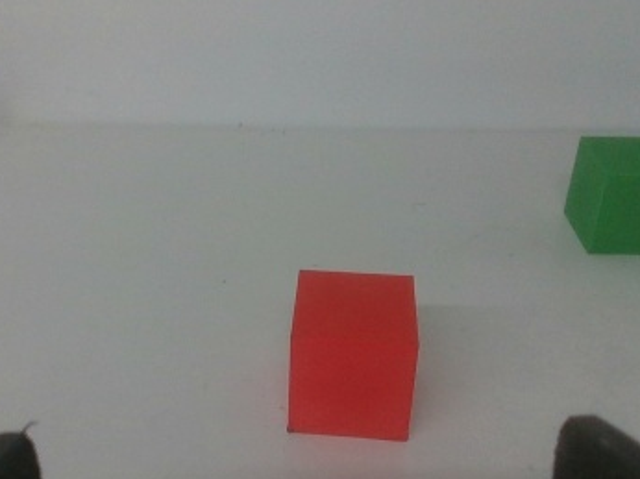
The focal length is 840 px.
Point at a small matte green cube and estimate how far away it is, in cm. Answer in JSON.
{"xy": [631, 195], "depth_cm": 46.1}
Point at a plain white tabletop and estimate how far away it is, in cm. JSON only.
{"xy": [143, 254], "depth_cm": 47.7}
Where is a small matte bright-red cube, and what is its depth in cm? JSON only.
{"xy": [354, 356], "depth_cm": 32.9}
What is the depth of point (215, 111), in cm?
62.6
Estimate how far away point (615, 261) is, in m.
0.48
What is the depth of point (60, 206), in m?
0.53
